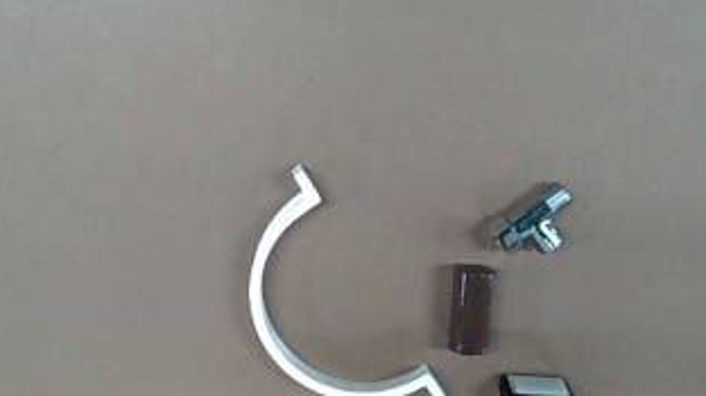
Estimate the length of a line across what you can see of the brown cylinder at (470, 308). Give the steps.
Physical size ≈ 6.4 cm
Opposite edges: (467, 354), (474, 266)
Apparent size = √((474 − 467)² + (354 − 266)²) = 88 px
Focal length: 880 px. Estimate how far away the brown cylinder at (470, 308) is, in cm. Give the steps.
Distance from the camera = focal length × physical size / apparent size = 880 × 6.4 / 88 = 64.0 cm
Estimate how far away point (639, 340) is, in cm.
64.6
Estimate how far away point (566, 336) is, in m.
0.647
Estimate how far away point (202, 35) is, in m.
0.613
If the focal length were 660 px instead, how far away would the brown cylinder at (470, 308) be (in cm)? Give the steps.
Distance from the camera = focal length × physical size / apparent size = 660 × 6.4 / 88 = 48.0 cm
